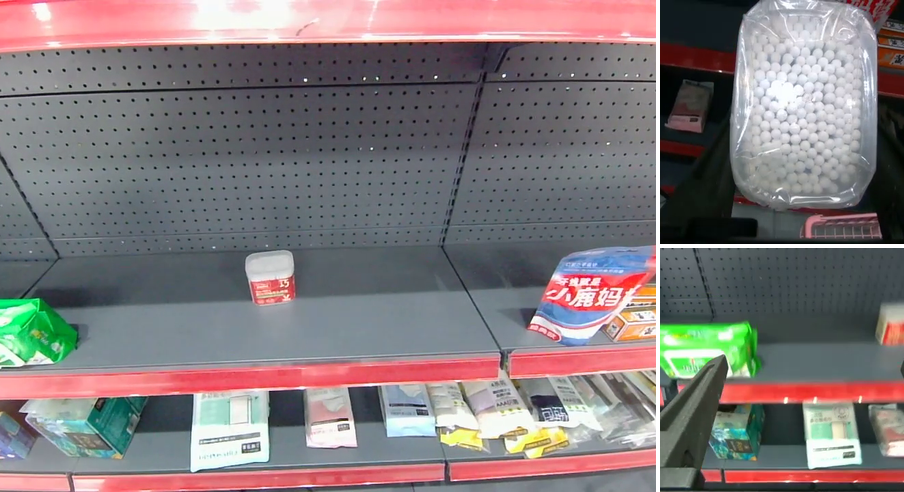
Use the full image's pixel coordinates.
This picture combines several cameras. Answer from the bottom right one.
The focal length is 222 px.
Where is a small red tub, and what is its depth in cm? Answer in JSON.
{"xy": [898, 322], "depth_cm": 50.1}
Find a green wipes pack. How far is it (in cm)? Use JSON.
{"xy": [698, 349], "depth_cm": 39.8}
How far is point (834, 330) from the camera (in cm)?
60.0
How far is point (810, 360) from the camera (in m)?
0.50
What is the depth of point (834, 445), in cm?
72.8
